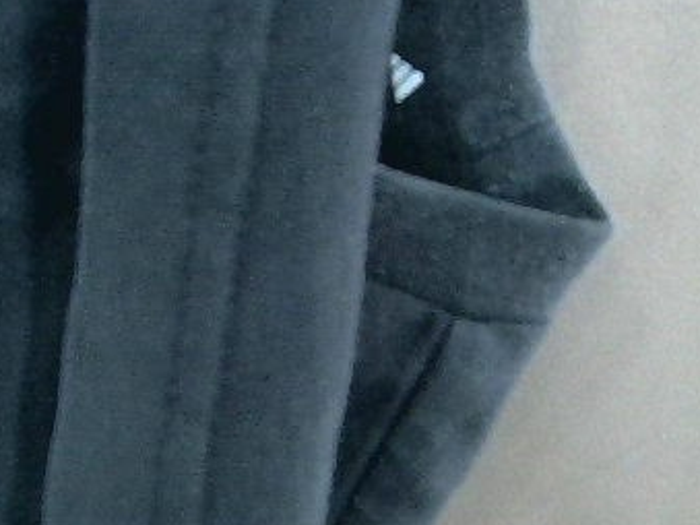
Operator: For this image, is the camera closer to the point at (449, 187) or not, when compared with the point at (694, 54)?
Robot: Yes
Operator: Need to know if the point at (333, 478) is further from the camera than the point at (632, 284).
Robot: No
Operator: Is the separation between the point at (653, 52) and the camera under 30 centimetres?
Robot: Yes
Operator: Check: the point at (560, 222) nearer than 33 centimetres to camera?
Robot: Yes
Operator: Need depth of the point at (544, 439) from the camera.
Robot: The depth is 15.3 centimetres.
